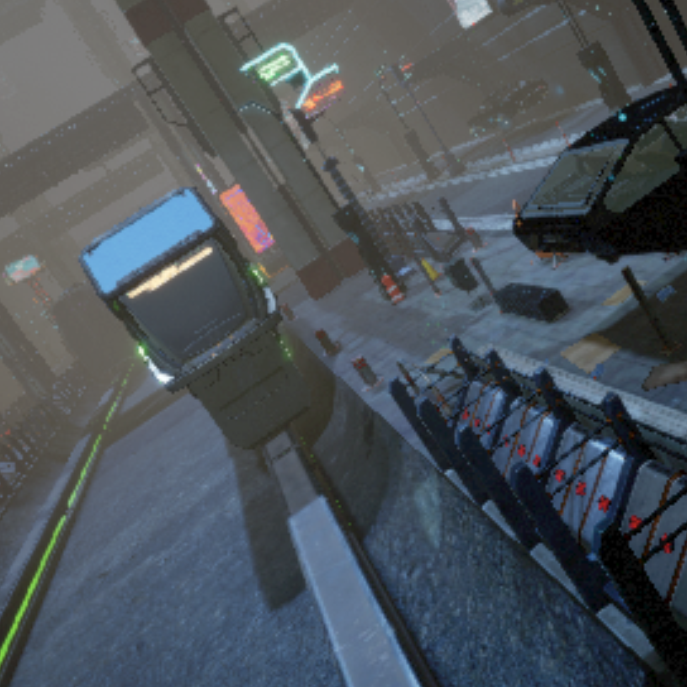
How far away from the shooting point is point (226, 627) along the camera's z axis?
12133 mm

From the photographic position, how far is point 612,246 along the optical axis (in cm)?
736

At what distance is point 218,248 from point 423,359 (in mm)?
5755

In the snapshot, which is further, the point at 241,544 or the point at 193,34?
the point at 193,34

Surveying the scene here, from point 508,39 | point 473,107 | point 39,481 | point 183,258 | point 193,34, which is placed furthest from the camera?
point 473,107

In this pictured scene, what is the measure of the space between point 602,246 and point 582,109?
23895 mm

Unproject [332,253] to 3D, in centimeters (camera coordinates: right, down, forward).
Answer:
(-29, -290, 2541)

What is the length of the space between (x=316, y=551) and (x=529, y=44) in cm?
2658

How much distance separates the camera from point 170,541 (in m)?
17.1

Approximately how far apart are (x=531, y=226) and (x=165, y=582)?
33.1 ft

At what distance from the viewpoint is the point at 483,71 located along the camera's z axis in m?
36.0

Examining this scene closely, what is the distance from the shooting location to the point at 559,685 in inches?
257

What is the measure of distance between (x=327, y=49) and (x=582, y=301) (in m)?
49.6

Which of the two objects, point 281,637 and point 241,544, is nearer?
point 281,637

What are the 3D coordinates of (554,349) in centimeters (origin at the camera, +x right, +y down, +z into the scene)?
(285, 6, 1069)

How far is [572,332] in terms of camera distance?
10.9 m

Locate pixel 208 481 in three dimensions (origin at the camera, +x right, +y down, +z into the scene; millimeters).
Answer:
(-3076, 3127, 19385)

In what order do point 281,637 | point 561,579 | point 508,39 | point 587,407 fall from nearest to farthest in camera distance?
1. point 561,579
2. point 587,407
3. point 281,637
4. point 508,39

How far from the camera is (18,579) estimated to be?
18619 millimetres

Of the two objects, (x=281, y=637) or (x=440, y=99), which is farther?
(x=440, y=99)

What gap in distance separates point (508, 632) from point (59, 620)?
1218 cm

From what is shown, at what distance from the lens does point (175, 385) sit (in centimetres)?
1559

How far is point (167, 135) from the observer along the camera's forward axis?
44.0m
